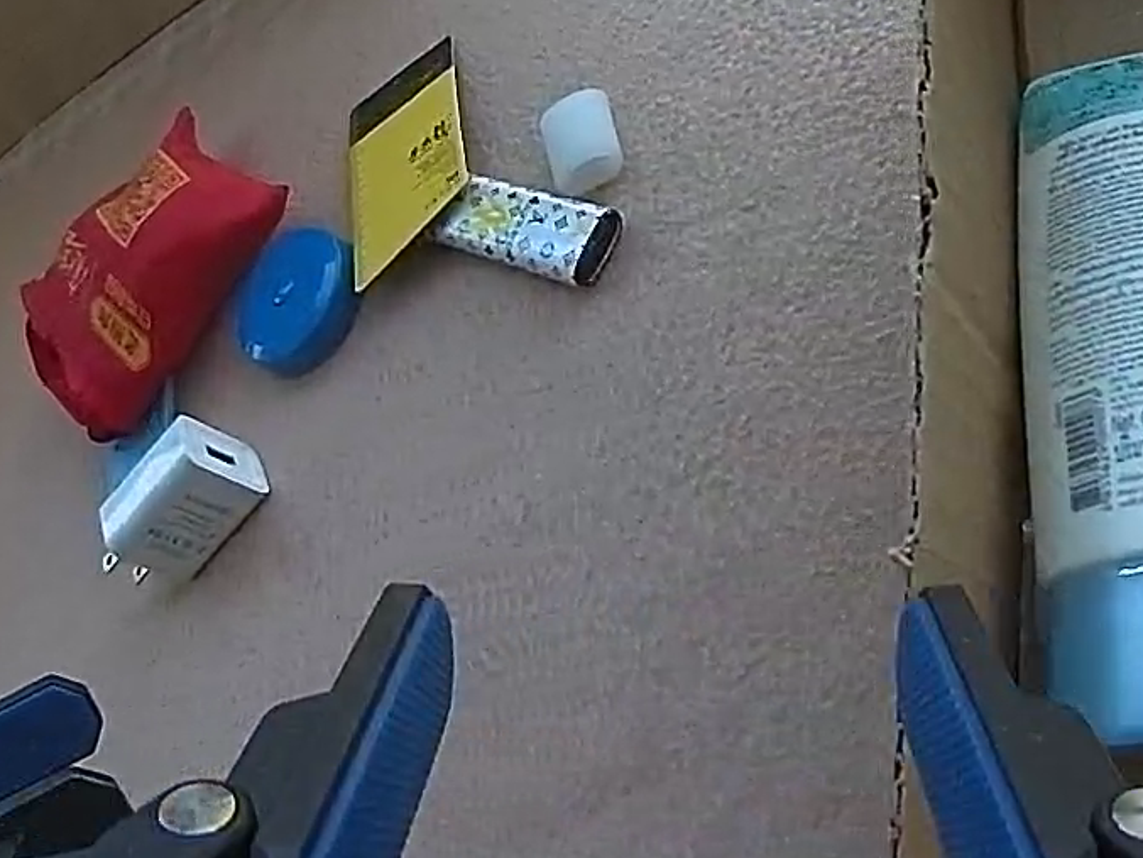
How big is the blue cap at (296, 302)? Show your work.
Actual size ~ 5.0 cm
Endpoints: (264, 367), (333, 230)
Size in the image = sqrt((333 - 264)**2 + (367 - 230)**2) = 153 px
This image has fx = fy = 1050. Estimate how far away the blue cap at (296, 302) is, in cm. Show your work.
Distance from the camera = focal length * actual size / size in the image = 1050 * 5.0 / 153 = 34.3 cm
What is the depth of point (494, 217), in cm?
29.6
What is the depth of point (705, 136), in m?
0.28
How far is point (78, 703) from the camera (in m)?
0.18
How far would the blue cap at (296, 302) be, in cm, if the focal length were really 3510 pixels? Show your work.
Distance from the camera = focal length * actual size / size in the image = 3510 * 5.0 / 153 = 114.7 cm
